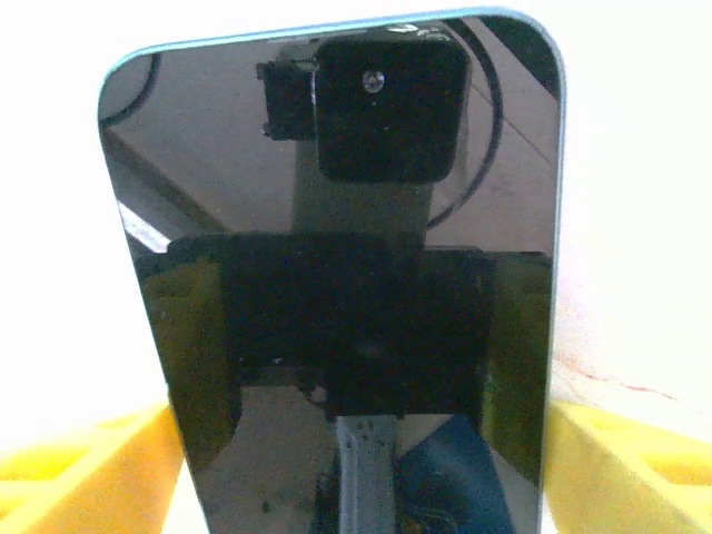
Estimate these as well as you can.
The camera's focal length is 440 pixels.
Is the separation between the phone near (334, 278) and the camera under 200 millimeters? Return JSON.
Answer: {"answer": true}
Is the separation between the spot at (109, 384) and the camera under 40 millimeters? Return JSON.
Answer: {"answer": false}
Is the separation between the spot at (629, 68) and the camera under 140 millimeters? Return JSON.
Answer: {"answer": true}
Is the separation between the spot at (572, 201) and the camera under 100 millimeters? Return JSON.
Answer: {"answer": true}
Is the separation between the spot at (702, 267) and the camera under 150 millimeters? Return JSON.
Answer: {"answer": true}
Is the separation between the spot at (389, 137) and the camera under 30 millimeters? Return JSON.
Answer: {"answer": false}
